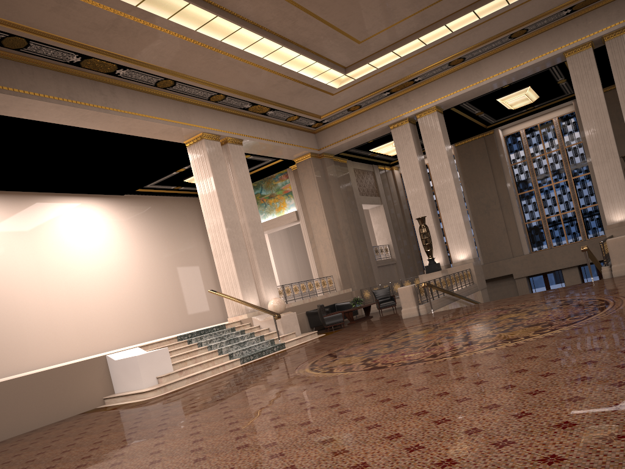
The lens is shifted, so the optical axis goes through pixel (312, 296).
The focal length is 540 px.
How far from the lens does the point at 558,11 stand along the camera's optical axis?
15.1 meters

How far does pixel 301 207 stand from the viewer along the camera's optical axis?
21347mm

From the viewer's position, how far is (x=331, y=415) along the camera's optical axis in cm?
496

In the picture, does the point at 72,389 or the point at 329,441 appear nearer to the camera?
the point at 329,441

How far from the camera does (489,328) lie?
8.21m

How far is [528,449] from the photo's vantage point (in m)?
2.97

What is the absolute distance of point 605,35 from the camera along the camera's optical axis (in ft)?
50.1

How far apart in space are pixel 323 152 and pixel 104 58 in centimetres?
1003

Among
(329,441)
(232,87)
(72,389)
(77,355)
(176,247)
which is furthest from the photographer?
(176,247)

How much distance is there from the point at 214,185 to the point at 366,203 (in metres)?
9.62

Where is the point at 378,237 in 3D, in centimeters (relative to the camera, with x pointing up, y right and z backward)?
(271, 307, -2496)

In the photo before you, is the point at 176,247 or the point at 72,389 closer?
the point at 72,389

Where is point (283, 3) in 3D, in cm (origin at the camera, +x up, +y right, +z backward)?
(634, -63, -1165)

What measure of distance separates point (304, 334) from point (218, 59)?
24.4 ft

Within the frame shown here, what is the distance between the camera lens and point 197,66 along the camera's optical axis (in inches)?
523

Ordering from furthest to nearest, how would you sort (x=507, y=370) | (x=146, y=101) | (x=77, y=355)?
1. (x=77, y=355)
2. (x=146, y=101)
3. (x=507, y=370)

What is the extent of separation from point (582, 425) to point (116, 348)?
1705cm

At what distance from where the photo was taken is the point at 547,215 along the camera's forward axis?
23450 millimetres

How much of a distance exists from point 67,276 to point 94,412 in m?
8.59

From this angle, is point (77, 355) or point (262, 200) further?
point (262, 200)

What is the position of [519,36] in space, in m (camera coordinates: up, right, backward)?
(7.80, 6.21, -16.17)

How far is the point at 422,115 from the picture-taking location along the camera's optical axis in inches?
723

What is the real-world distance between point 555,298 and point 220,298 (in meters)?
15.2
